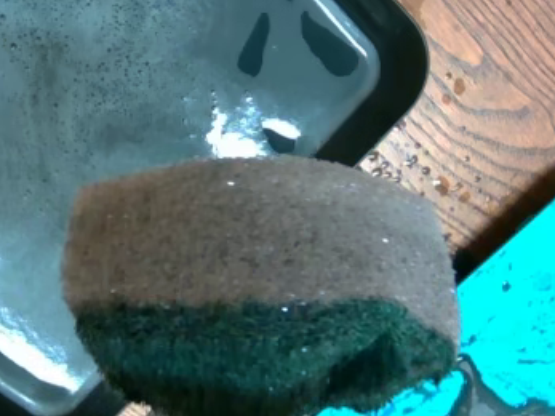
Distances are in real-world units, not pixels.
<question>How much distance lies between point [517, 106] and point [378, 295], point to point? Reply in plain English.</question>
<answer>From point [517, 106] to point [378, 295] it is 250 mm.</answer>
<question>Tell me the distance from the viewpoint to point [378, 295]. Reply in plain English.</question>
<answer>In this image, the depth of point [378, 295] is roughly 66 mm.</answer>
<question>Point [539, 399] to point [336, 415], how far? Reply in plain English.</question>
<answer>A string stretched from point [539, 399] to point [336, 415] would measure 126 mm.</answer>
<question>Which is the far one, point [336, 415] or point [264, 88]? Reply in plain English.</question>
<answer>Comparing how far point [336, 415] and point [264, 88] are from the camera, the farther is point [336, 415].</answer>
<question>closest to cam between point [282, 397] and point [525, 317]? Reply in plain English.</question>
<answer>Of point [282, 397] and point [525, 317], nearest the camera position is point [282, 397].</answer>
